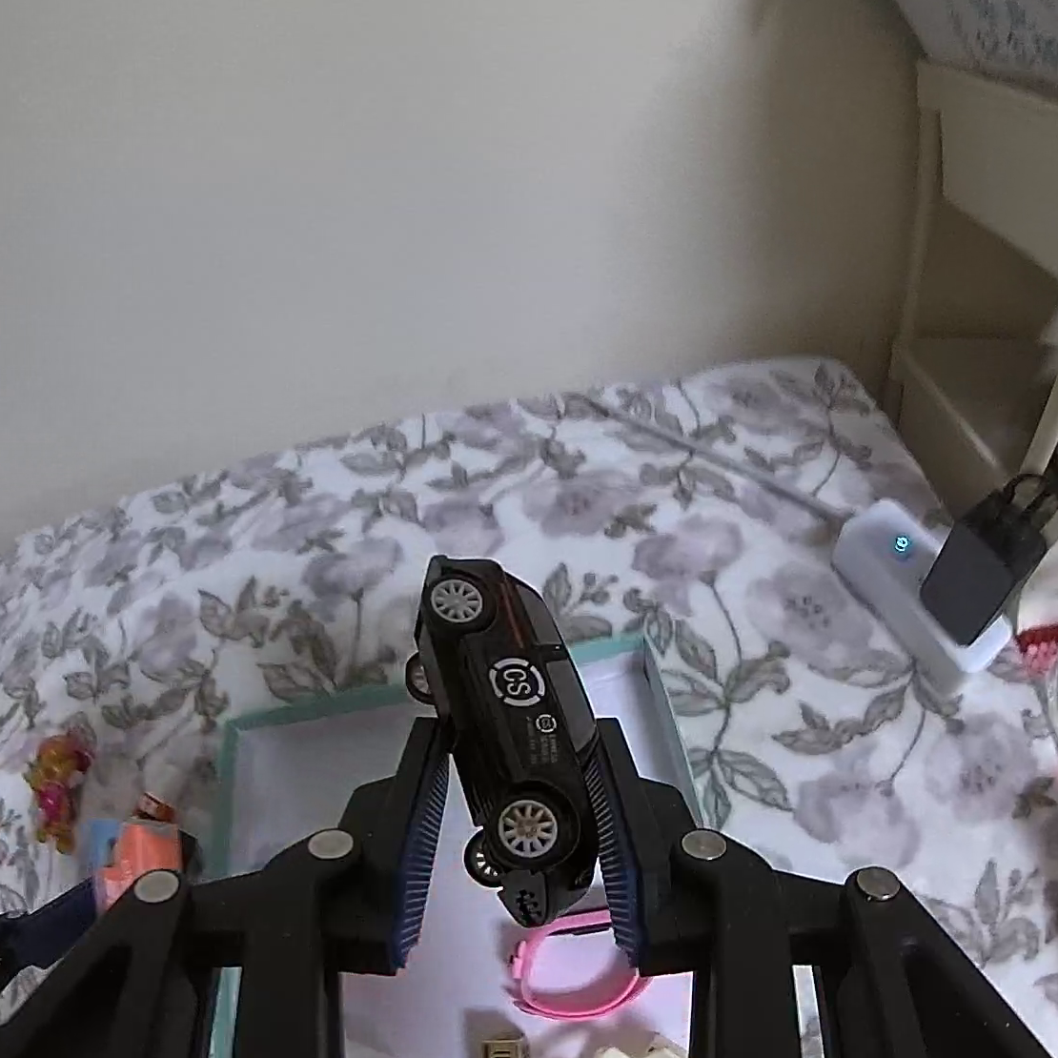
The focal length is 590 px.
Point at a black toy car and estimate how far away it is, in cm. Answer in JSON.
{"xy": [496, 672], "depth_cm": 10.9}
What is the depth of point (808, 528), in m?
0.33
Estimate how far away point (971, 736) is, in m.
0.23
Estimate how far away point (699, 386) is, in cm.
43.0
